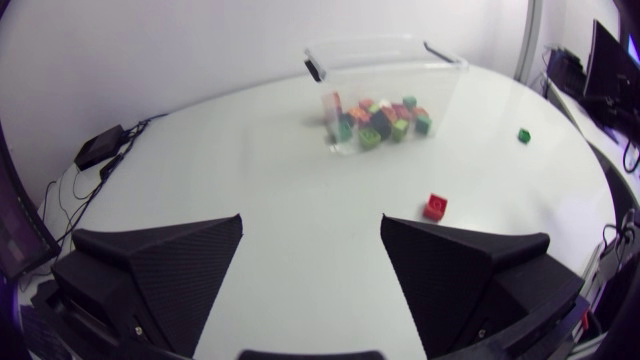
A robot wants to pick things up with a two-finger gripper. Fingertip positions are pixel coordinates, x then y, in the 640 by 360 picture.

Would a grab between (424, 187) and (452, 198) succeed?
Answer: No

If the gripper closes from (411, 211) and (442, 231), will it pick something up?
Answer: No

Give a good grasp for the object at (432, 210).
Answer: [[418, 204], [448, 216]]

